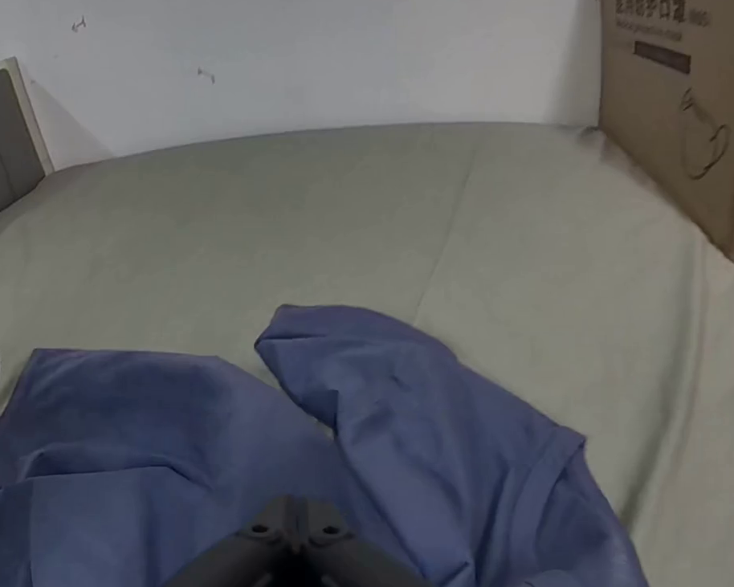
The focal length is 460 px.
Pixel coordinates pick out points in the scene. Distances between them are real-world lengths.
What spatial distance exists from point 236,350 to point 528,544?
0.285 meters

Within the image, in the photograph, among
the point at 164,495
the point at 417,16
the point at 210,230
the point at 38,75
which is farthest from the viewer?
the point at 38,75

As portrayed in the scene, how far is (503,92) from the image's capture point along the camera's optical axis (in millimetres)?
970

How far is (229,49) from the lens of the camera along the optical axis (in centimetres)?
96.0

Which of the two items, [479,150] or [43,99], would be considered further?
[43,99]

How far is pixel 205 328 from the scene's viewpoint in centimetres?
42.7

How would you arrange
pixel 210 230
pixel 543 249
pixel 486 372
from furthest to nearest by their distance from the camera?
1. pixel 210 230
2. pixel 543 249
3. pixel 486 372

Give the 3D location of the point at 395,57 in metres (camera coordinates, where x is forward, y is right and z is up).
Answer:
(0.951, 0.079, 0.530)

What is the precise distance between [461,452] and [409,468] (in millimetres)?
37

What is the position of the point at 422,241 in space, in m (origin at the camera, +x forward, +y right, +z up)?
(0.541, 0.066, 0.062)

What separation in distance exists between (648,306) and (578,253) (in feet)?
0.367

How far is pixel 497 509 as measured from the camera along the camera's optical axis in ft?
0.835

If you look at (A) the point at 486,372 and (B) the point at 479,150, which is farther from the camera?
(B) the point at 479,150

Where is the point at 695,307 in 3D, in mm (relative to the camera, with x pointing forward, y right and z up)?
(404, 344, -10)

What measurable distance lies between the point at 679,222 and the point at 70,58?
4.639 ft

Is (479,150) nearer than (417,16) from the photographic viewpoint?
Yes

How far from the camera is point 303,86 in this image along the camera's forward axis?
1.005 metres

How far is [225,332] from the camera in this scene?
0.420 metres

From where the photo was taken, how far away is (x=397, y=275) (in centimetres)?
48.1

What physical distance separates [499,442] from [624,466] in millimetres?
93

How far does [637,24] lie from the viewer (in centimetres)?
67.1

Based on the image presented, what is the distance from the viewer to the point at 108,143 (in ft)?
3.654

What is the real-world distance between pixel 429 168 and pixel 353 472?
579mm
